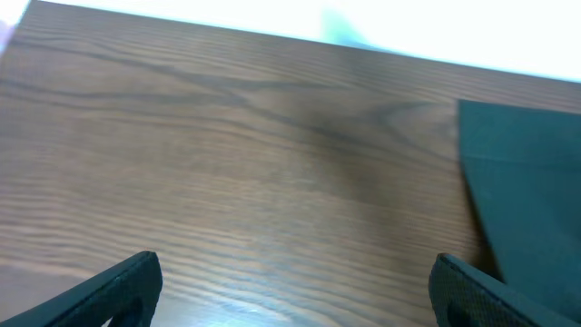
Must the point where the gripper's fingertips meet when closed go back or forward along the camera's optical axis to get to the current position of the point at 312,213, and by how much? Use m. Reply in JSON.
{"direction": "forward", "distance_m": 0.253}

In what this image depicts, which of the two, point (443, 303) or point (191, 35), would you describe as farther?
point (191, 35)

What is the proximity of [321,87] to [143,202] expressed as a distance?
0.265 m

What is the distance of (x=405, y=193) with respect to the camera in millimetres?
355

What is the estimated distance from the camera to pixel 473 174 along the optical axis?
1.133 feet

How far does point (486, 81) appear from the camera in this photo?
39.8 cm

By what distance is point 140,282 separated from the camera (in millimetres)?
86

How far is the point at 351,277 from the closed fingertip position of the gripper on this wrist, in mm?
260

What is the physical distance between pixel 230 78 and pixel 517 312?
0.389 m

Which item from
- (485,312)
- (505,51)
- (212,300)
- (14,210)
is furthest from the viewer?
(505,51)

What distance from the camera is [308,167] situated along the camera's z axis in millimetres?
363

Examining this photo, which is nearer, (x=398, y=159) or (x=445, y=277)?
(x=445, y=277)

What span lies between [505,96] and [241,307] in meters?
0.426

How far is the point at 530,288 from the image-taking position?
25.5 centimetres

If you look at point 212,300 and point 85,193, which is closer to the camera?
point 212,300

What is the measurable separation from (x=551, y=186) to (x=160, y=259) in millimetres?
457

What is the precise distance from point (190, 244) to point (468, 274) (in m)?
0.314

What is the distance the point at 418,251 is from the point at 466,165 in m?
0.120

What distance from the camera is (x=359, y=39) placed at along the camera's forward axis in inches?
15.87

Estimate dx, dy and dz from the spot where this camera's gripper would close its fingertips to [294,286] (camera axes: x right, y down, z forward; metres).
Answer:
(0.003, 0.102, 0.231)

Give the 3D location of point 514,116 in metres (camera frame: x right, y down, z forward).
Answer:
(0.291, -0.062, 0.383)

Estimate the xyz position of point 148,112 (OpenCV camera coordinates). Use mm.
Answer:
(-188, -67, 383)

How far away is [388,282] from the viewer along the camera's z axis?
1.073 feet

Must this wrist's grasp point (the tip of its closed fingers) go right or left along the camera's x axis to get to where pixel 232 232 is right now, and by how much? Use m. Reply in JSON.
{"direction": "left", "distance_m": 0.068}

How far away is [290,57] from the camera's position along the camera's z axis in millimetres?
406

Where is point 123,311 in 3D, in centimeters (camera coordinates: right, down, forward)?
(-4.6, 4.0, 7.9)

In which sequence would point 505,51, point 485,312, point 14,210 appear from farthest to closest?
point 505,51
point 14,210
point 485,312
